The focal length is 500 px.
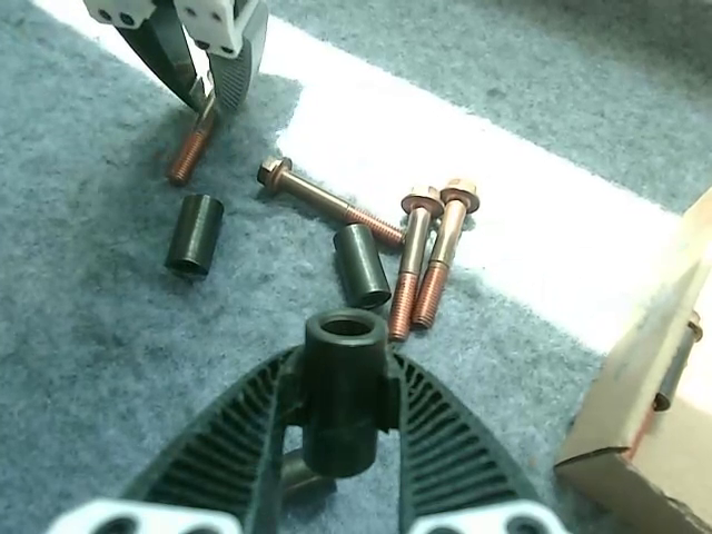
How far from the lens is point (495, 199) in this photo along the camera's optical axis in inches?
9.86

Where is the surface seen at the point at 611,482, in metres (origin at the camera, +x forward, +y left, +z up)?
(0.161, -0.078, -0.069)

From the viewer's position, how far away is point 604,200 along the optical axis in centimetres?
25.5

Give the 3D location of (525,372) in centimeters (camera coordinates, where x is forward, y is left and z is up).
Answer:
(20.8, -6.5, -4.3)

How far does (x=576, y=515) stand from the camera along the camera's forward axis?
18.3 centimetres

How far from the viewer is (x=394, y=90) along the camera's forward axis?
11.14 inches

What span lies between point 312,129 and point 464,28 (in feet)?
0.421

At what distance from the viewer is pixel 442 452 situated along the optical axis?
0.090 meters

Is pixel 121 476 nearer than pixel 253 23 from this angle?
Yes

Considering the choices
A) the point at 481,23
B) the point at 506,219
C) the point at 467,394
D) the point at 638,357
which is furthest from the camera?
the point at 481,23

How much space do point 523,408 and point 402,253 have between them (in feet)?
0.275

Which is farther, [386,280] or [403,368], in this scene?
[386,280]

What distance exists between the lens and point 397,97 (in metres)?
0.281

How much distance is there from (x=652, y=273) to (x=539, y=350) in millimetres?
72

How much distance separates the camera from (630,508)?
16.7cm

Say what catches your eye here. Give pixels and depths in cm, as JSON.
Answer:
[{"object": "black sleeve", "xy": [346, 402], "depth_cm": 11.3}]

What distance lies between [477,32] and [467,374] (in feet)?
0.723

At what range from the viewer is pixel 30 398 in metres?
0.188
